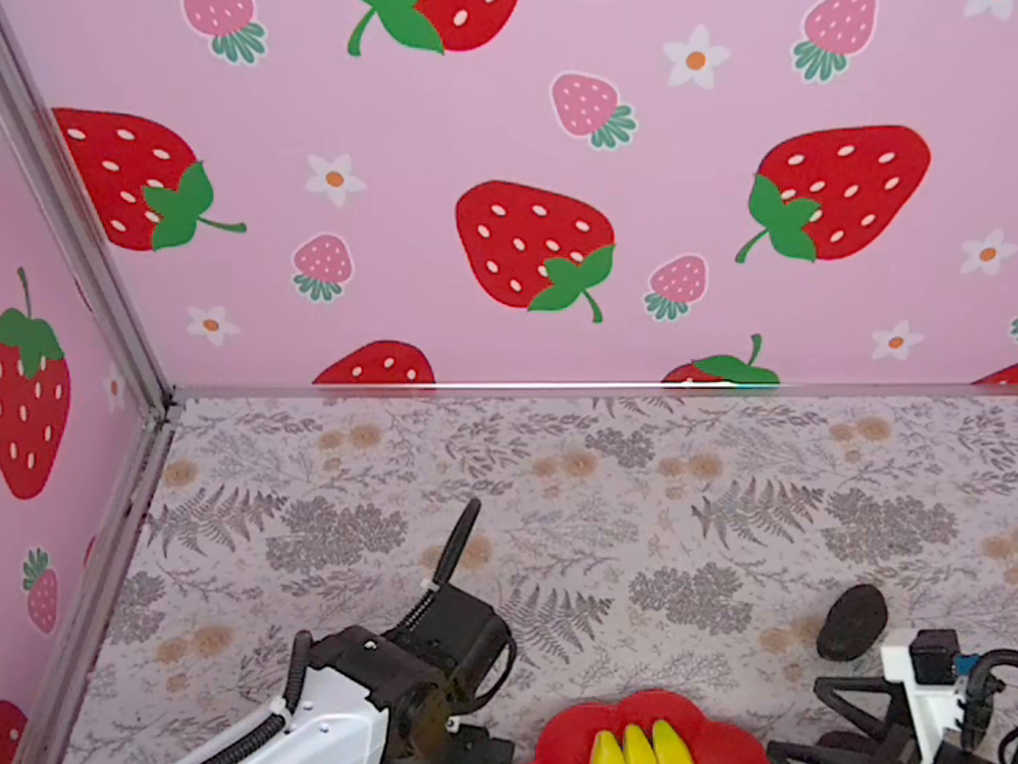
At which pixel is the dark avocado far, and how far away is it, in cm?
(854, 619), 99.5 cm
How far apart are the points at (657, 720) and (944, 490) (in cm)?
47.1
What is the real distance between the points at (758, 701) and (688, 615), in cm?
11.7
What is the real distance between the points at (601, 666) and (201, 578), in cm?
44.1
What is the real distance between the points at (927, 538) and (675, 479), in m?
0.286
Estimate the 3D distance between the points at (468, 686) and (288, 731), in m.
0.184
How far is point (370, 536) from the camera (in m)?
1.105
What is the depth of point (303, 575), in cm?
107.2
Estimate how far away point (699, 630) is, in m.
1.029
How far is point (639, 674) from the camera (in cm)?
99.7
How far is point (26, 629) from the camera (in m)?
1.010
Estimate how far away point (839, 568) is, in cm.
107.7
